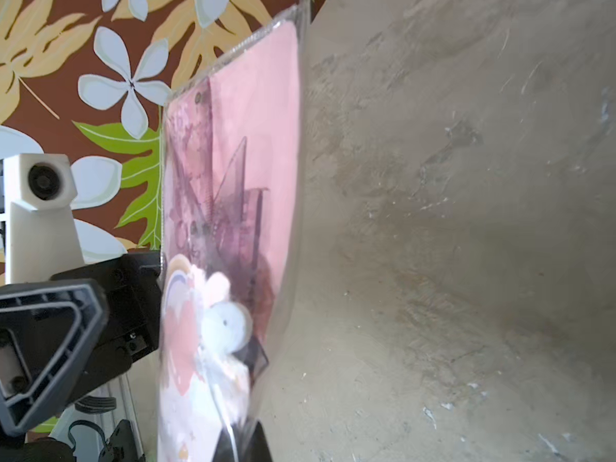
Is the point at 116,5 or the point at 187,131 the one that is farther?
the point at 116,5

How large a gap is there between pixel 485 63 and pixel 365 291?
0.211 meters

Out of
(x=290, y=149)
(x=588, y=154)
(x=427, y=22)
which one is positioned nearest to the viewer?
(x=290, y=149)

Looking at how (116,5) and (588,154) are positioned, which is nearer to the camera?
(588,154)

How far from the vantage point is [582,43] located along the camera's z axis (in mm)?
302

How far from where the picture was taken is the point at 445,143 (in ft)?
1.094

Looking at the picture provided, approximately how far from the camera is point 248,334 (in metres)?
0.086

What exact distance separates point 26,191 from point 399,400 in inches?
10.82

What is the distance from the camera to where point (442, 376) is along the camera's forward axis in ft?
0.825

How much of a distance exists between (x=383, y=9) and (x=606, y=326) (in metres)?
0.409

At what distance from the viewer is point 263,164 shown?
0.101m

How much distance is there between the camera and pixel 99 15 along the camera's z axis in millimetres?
448

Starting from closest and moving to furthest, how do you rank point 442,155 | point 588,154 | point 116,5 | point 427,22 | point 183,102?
1. point 183,102
2. point 588,154
3. point 442,155
4. point 427,22
5. point 116,5

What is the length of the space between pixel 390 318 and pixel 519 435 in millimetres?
99

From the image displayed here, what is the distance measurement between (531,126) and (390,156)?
10.7cm

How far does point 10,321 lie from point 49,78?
43.8 cm

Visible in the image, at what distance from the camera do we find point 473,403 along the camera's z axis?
0.773 ft

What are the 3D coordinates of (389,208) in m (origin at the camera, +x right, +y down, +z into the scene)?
(0.069, -0.018, 0.336)

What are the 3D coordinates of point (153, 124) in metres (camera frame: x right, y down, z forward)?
(-0.253, -0.163, 0.537)

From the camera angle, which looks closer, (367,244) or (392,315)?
(392,315)

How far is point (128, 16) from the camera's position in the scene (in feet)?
1.549

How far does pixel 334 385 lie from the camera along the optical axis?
0.958 ft

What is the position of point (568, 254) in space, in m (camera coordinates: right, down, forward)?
(0.151, 0.014, 0.245)
